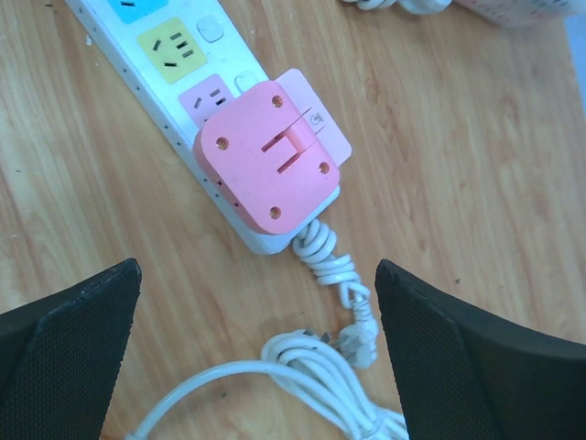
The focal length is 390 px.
Q1. What distance is the spot at pixel (153, 205) from the camera at? (Unit: cm)
A1. Its depth is about 25.7 centimetres.

Q2. I want to know how far the spot at pixel (497, 193) is from the camera. (Unit: cm)
A2. Roughly 43.2 centimetres from the viewpoint.

Q3. Camera-to-spot at pixel (282, 159) range? (Unit: cm)
A3. It's about 18.7 centimetres away.

Q4. Give me the depth of the spot at pixel (29, 214). (Unit: cm)
A4. Maybe 22.2 centimetres.

Q5. What's the distance from my viewpoint to the spot at pixel (434, 320)? (Unit: cm)
A5. Estimated at 9.7 centimetres.

Q6. distance between the spot at pixel (160, 351) and the spot at pixel (124, 120)? (Unit: cm)
A6. Around 15.3 centimetres, point to point.

Q7. depth from camera for the spot at pixel (160, 351)
(Unit: cm)
A7. Its depth is about 25.4 centimetres.

Q8. If I'm looking through this camera, how far away is the spot at pixel (124, 120)? (Unit: cm)
A8. That's 25.2 centimetres.

